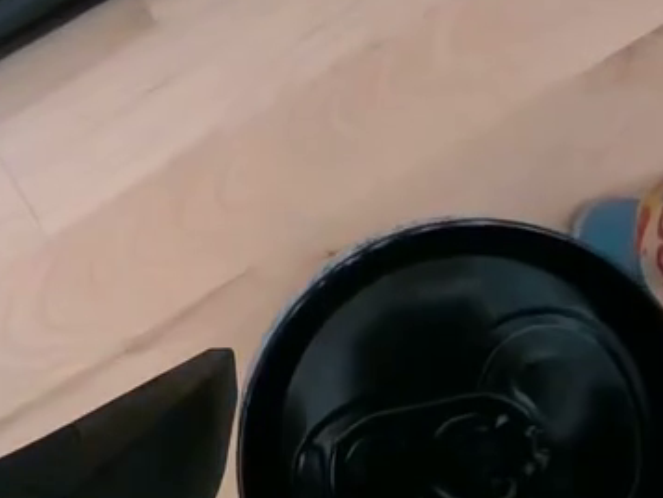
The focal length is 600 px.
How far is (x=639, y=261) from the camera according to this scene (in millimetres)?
164

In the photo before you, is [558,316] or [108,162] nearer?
[558,316]

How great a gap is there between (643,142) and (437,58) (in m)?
0.09

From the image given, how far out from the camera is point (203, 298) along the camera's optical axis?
228mm

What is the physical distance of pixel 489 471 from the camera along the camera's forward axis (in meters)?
0.07

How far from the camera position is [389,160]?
0.23m

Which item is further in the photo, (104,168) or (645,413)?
(104,168)

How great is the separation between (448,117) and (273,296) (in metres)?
0.10

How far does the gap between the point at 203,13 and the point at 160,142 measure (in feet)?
0.17

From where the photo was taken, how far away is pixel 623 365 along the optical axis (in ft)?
0.25

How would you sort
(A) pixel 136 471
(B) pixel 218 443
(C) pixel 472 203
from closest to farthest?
(A) pixel 136 471
(B) pixel 218 443
(C) pixel 472 203

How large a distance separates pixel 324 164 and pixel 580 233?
0.321ft

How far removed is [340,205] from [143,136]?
7.8 centimetres

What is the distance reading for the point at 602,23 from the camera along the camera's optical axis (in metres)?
0.23

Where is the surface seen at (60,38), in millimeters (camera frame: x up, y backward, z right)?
(79, -236, -102)

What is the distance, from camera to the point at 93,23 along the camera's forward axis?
0.775 feet

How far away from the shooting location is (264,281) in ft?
0.75

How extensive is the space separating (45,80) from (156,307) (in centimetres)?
9.5

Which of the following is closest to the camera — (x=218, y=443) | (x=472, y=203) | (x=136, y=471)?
(x=136, y=471)

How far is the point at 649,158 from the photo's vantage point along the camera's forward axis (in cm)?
22.7

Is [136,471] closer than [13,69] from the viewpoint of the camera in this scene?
Yes

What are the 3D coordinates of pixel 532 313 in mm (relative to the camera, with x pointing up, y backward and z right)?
(-8, -77, 26)

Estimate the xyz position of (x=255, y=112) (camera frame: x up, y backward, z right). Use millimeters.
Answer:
(51, -232, -28)
